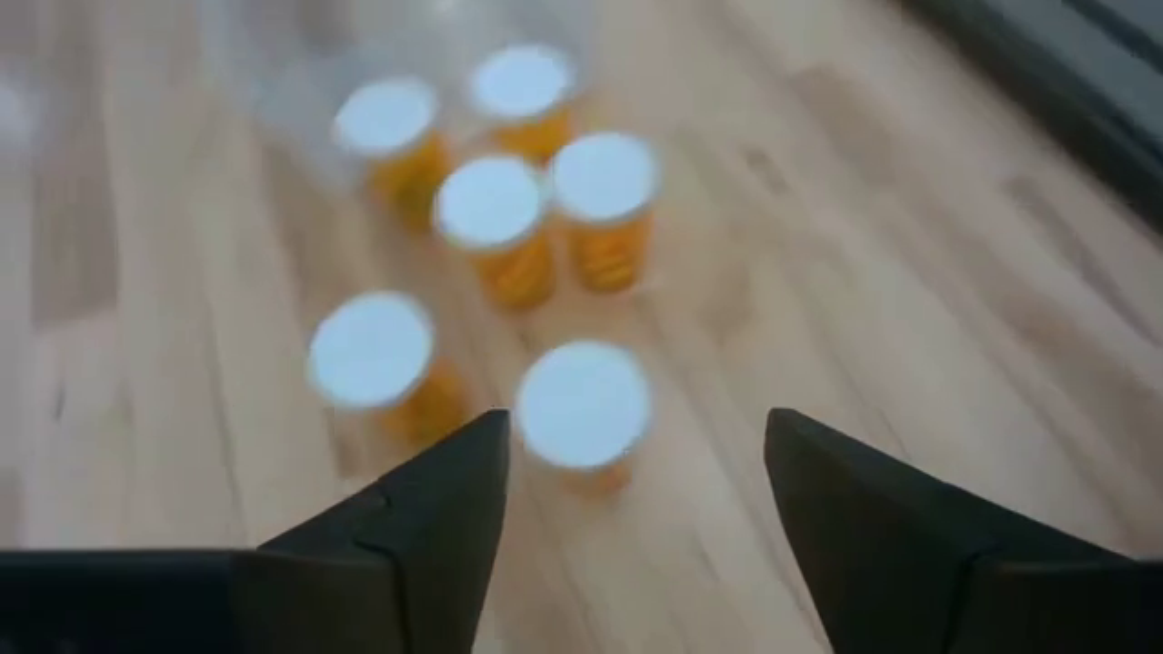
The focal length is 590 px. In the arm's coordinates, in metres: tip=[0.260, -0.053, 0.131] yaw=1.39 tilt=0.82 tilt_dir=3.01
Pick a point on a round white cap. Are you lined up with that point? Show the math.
Round white cap: at (491, 198)
Spot straight below the gripper: (628, 534)
Error right in the picture ~ -0.053 m
Error up in the picture ~ 0.122 m
Picture right, in the arm's axes = (cos(yaw), sin(yaw)) = (cos(1.39), sin(1.39)) = (0.180, 0.984)
Picture up, in the arm's axes = (-sin(yaw), cos(yaw)) = (-0.984, 0.180)
Move = error right * picture right + error up * picture up = -0.053 * (0.180, 0.984) + 0.122 * (-0.984, 0.180) = (-0.130, -0.030) m
Target = tip + move = (0.260, -0.053) + (-0.130, -0.030) = (0.130, -0.083) m
Distance to move = sqrt((-0.130)**2 + (-0.030)**2) = 0.133 m
Lined up (within 0.02 m)? 0.133 >= 0.02, so no
